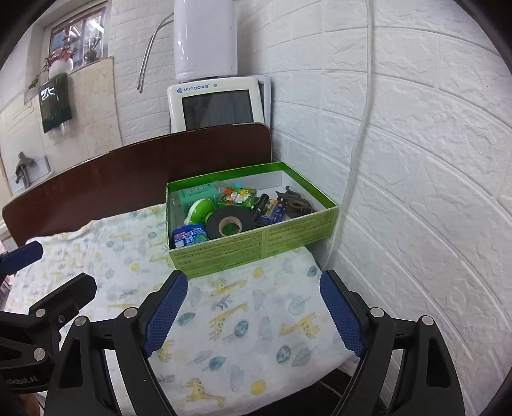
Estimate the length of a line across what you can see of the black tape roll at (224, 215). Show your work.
Real size ~ 7.1 cm
Edges: (205, 226), (251, 215)
Size in pixels = sqrt((251 - 205)**2 + (226 - 215)**2) = 47 px
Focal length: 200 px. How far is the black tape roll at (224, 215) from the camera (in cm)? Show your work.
Distance from the camera = focal length * real size / size in pixels = 200 * 7.1 / 47 = 30.2 cm
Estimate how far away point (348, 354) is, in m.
0.177
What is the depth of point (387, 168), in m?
0.203
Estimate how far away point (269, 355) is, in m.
0.187
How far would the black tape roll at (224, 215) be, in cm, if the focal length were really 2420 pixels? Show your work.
Distance from the camera = focal length * real size / size in pixels = 2420 * 7.1 / 47 = 365.6 cm
